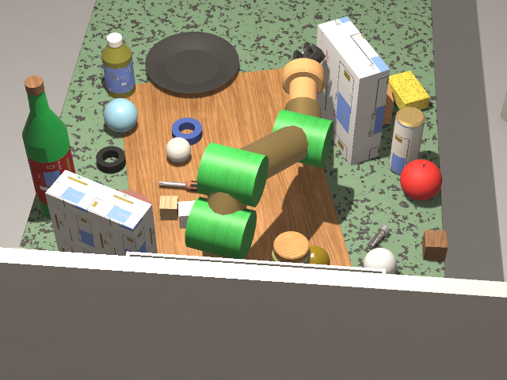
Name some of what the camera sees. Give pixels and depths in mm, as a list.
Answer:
- block (169, 207): 1801 mm
- ball (178, 150): 1884 mm

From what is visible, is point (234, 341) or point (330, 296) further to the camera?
point (234, 341)

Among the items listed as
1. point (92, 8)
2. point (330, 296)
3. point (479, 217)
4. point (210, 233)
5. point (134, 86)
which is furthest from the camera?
point (92, 8)

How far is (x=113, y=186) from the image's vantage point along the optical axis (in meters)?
1.879

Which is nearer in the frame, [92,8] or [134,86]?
[134,86]

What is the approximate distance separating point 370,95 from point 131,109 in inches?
18.36

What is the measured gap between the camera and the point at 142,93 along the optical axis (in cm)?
205.0

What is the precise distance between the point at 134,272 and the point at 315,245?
699mm

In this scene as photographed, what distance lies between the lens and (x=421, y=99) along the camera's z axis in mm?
1984

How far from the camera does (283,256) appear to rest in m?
1.600

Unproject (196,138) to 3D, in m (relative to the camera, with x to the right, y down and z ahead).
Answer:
(-0.110, -0.100, 1.944)

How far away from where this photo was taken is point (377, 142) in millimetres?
1898

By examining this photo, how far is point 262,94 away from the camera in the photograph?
6.713ft

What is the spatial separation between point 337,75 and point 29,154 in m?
0.569

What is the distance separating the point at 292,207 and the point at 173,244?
0.230m

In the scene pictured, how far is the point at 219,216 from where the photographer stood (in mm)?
1552

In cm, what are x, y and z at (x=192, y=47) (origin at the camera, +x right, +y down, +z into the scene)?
(-13.0, -30.4, 213.7)

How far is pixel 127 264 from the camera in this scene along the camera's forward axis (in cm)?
106.4
